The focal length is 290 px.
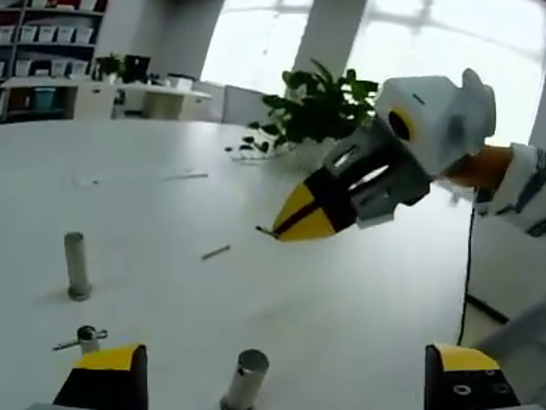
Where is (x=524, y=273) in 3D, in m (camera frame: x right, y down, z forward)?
(1.818, 0.466, 1.506)

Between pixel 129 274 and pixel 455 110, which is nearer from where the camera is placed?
pixel 455 110

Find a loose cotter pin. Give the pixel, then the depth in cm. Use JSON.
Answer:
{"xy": [216, 250], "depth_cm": 38.1}

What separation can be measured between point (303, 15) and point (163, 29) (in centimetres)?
321.3

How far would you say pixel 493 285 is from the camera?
1.688m

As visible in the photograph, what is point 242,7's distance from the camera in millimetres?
3501

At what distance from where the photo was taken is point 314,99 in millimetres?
894

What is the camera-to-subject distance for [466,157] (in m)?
0.212

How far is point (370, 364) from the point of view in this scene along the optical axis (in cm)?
25.7

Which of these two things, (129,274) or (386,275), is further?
(386,275)

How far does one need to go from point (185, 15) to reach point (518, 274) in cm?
582.9

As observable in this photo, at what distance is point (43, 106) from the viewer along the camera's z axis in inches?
133.41

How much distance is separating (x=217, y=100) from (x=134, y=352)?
161.71 inches

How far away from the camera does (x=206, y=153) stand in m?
0.814

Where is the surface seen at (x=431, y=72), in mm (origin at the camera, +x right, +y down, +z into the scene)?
(1340, -1150, 2074)

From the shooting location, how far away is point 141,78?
3175mm

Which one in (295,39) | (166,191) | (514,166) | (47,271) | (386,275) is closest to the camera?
(514,166)

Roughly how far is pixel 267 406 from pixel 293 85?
90.4cm
